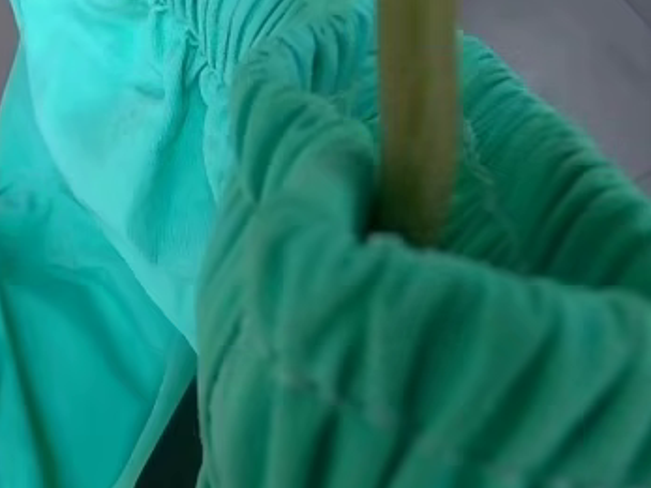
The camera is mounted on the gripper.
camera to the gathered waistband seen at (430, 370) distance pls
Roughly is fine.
Its depth is about 5 centimeters.

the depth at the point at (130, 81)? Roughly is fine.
Roughly 13 centimeters from the viewpoint.

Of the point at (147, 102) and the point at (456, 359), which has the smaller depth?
The point at (456, 359), I think.

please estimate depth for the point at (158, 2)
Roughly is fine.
Roughly 13 centimeters.

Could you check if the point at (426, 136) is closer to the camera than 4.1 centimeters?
No.

